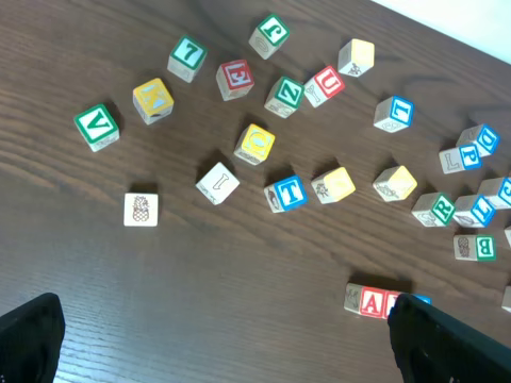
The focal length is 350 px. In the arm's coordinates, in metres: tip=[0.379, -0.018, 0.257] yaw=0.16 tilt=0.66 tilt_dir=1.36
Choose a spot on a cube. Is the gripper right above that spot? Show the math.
Cube: pixel (217, 184)
Spot straight below the gripper: (151, 264)
Error right in the image ~ 0.059 m
Error up in the image ~ 0.079 m
Image right, in the arm's axes = (cos(yaw), sin(yaw)) = (cos(0.16), sin(0.16)) = (0.987, 0.159)
Image up, in the arm's axes = (-sin(yaw), cos(yaw)) = (-0.159, 0.987)
Move = error right * image right + error up * image up = 0.059 * (0.987, 0.159) + 0.079 * (-0.159, 0.987) = (0.046, 0.087) m
Target = tip + move = (0.379, -0.018) + (0.046, 0.087) = (0.425, 0.069) m
Length of the move = sqrt(0.046**2 + 0.087**2) = 0.098 m
Lined up (within 0.02 m)? 0.098 >= 0.02, so no
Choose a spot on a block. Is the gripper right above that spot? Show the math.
Block: pixel (95, 121)
Spot straight below the gripper: (151, 264)
Error right in the image ~ -0.059 m
Error up in the image ~ 0.132 m
Image right, in the arm's axes = (cos(yaw), sin(yaw)) = (cos(0.16), sin(0.16)) = (0.987, 0.159)
Image up, in the arm's axes = (-sin(yaw), cos(yaw)) = (-0.159, 0.987)
Move = error right * image right + error up * image up = -0.059 * (0.987, 0.159) + 0.132 * (-0.159, 0.987) = (-0.079, 0.121) m
Target = tip + move = (0.379, -0.018) + (-0.079, 0.121) = (0.300, 0.103) m
Length of the move = sqrt((-0.079)**2 + 0.121**2) = 0.145 m
Lined up (within 0.02 m)? 0.145 >= 0.02, so no
